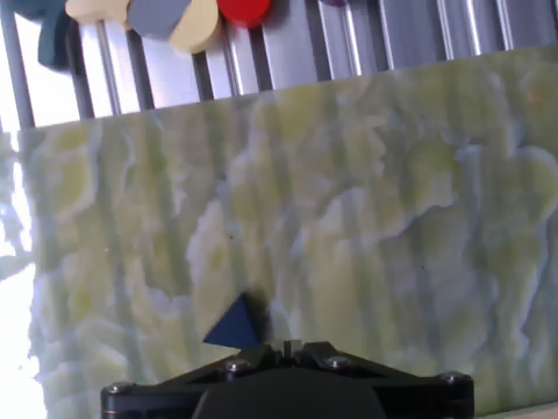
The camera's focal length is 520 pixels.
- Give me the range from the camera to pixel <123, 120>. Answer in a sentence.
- The camera sees pixel <123, 120> at a depth of 13.9 inches.
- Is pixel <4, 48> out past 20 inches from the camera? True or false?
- False
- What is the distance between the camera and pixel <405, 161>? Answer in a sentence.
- The z-distance from the camera to pixel <405, 161> is 13.7 inches.
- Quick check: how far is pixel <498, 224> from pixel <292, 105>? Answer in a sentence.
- distance from pixel <498, 224> to pixel <292, 105> is roughly 6.2 inches
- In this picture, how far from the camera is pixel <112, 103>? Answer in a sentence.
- The picture puts pixel <112, 103> at a depth of 13.9 inches.
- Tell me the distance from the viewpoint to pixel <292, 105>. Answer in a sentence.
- The distance between the lens and pixel <292, 105> is 13.7 inches.
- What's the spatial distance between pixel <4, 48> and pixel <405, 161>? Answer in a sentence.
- A straight line from pixel <4, 48> to pixel <405, 161> would be 10.9 inches long.
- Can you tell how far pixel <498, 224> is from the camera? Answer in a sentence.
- Seen from the camera, pixel <498, 224> lies at a depth of 13.6 inches.
